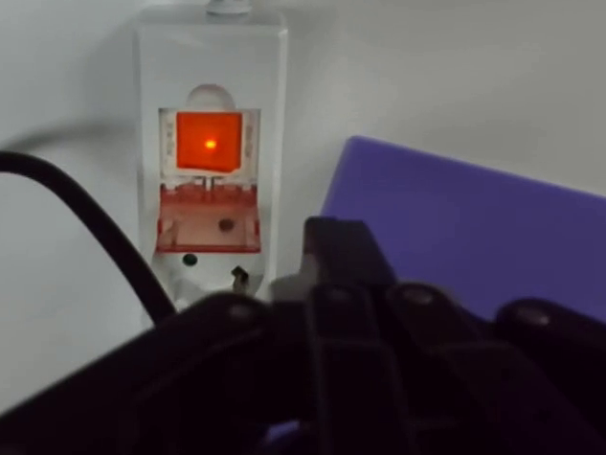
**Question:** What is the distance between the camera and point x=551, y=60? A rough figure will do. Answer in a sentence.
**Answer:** I'd say 275 millimeters.

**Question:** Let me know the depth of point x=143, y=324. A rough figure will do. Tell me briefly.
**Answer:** Roughly 302 millimeters.

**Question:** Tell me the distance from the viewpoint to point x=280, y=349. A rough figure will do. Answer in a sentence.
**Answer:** The camera is 124 millimeters from point x=280, y=349.

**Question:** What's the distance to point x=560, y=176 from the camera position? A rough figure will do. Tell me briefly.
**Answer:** 298 millimeters, roughly.

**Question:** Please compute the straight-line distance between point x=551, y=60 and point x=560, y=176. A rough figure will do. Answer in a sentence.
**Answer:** I get 49 millimeters.

